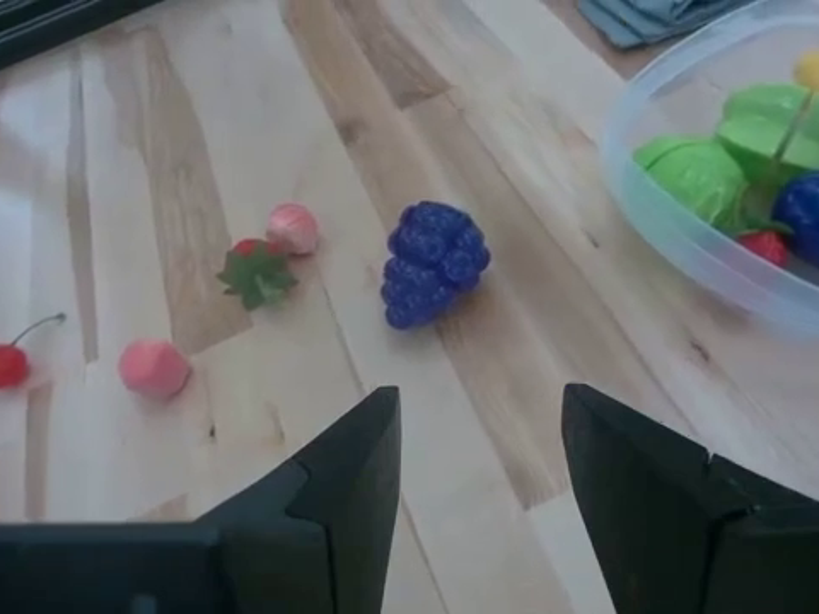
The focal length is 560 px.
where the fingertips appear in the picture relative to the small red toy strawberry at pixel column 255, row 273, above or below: below
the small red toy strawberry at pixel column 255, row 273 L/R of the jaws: left
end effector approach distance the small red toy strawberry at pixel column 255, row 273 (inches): 7.2
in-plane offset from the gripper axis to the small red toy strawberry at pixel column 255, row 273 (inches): 4.0 to the left, 1.1 down
